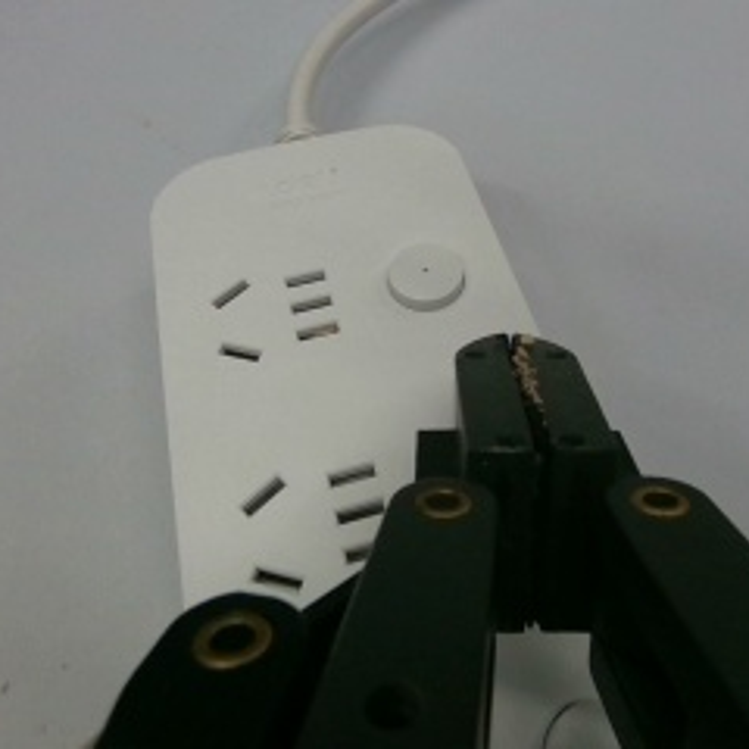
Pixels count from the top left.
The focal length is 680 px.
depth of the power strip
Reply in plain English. The power strip appears at a camera distance of 11.9 cm.
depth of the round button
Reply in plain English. The round button appears at a camera distance of 12.6 cm.
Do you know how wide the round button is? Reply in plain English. The real width of the round button is roughly 1.4 cm.
